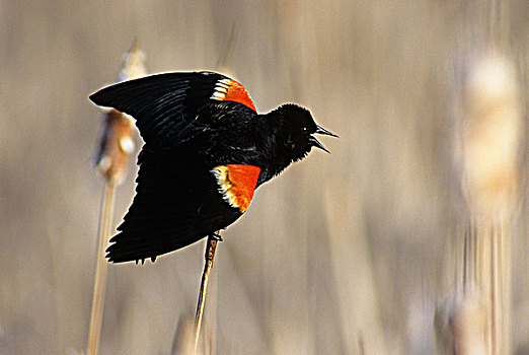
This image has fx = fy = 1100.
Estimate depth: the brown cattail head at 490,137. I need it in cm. 98.6 centimetres from the camera.
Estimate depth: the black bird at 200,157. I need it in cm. 73.7 centimetres from the camera.
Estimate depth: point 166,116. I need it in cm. 77.0 centimetres from the camera.
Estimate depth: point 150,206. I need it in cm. 70.6 centimetres from the camera.
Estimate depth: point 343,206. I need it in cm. 131.9 centimetres from the camera.
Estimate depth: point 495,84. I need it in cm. 100.7 centimetres from the camera.
